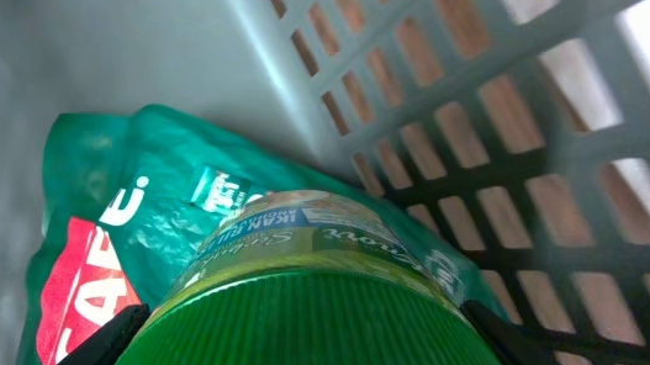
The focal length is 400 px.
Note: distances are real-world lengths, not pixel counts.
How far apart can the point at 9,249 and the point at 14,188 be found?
0.097 ft

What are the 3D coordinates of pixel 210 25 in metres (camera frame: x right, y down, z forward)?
(-0.063, -0.087, 0.219)

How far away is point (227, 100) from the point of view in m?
0.22

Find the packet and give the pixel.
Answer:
[100,257]

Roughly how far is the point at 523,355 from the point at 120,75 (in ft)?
0.70

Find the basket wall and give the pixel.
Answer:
(507, 109)

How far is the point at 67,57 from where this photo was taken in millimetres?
199

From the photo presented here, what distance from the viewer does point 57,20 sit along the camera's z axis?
199mm

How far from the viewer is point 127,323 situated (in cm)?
7.8

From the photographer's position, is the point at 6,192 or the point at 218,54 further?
the point at 218,54

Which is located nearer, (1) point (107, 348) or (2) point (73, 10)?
(1) point (107, 348)

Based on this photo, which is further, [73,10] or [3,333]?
[73,10]

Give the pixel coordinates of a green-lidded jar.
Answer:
(299, 331)

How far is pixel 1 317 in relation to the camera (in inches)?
6.96

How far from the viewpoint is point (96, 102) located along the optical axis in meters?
0.20

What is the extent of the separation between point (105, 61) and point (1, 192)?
0.270 feet

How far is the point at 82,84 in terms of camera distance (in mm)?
200

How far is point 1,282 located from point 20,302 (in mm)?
12

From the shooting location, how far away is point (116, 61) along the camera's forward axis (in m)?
0.21

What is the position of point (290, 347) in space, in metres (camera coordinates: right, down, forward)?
(-0.005, 0.023, 0.054)
